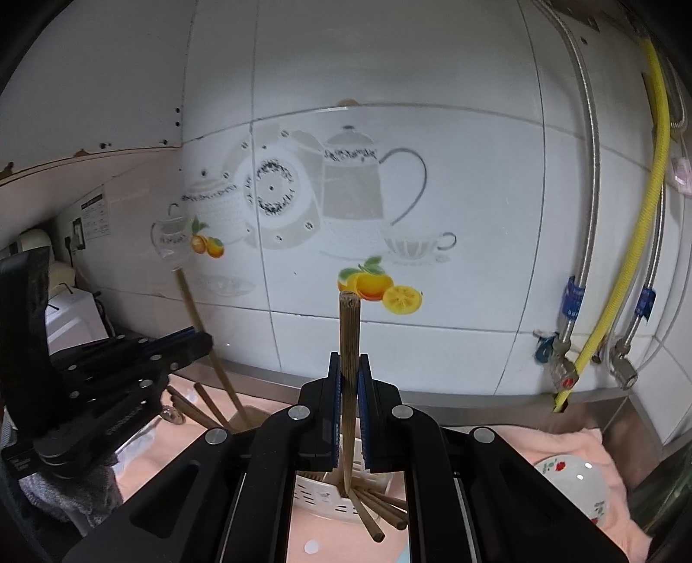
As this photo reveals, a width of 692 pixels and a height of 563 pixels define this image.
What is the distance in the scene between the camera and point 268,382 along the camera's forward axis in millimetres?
383

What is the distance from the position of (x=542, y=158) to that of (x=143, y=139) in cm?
45.7

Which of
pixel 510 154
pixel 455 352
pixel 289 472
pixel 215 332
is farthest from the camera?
pixel 215 332

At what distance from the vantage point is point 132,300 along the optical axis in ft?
1.473

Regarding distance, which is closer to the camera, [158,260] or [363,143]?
[363,143]

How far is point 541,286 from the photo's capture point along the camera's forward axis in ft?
0.825

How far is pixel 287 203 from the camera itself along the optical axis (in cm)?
28.7

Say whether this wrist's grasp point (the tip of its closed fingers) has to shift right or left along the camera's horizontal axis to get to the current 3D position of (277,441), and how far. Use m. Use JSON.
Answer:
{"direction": "left", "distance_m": 0.019}

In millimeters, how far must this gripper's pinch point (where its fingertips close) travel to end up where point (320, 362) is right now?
257

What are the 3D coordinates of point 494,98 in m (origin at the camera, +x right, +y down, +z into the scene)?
(0.151, -0.199, 0.184)

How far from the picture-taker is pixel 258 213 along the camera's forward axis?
0.984 feet

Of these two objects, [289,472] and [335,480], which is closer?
[289,472]

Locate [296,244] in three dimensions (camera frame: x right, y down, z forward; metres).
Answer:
(-0.058, -0.059, 0.306)

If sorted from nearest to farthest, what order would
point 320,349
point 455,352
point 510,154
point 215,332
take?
1. point 510,154
2. point 455,352
3. point 320,349
4. point 215,332

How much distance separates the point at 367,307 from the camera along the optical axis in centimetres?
31.8

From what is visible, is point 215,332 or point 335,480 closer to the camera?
point 335,480

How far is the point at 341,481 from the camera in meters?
0.220

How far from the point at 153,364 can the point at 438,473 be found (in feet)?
0.511

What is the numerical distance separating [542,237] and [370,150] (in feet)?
0.685

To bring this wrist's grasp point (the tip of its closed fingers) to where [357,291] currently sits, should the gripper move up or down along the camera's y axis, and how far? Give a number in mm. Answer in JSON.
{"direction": "up", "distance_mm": 40}

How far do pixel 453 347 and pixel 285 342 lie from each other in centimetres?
23.1

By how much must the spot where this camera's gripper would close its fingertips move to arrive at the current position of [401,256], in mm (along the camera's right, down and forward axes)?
(60, -78, 153)

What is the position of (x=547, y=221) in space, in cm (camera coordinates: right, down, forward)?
(22.1, -8.0, 22.1)

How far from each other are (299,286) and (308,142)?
17.2 cm

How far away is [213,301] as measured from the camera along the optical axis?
377mm

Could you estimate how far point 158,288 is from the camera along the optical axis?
1.327 ft

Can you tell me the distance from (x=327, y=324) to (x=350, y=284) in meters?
0.066
